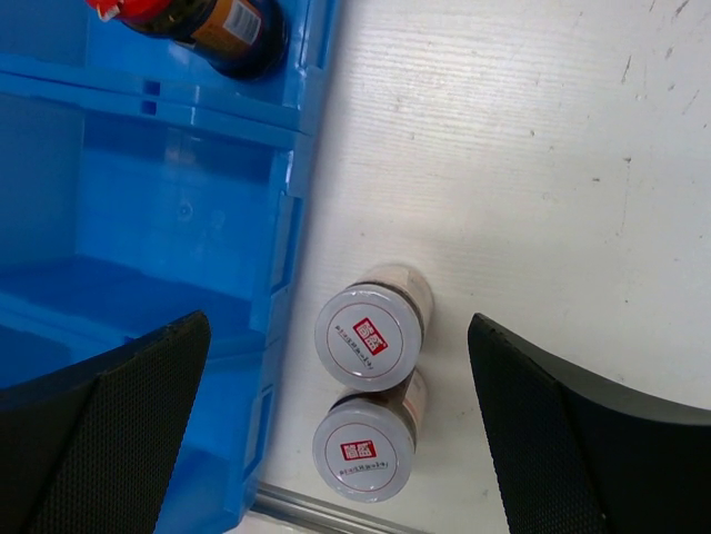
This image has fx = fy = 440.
Q: How far is the blue bin near <52, 39> from me, looking through this camera in millimeters? Use a full sentence.
A: From the look of it, the blue bin near <52, 39> is 337 mm from the camera.
Q: Relative to my fingertips, how far to the side is the blue bin near <52, 39> in millimeters? Use a full sentence.
A: Compared with the fingertips, the blue bin near <52, 39> sits off to the side by 233 mm to the left.
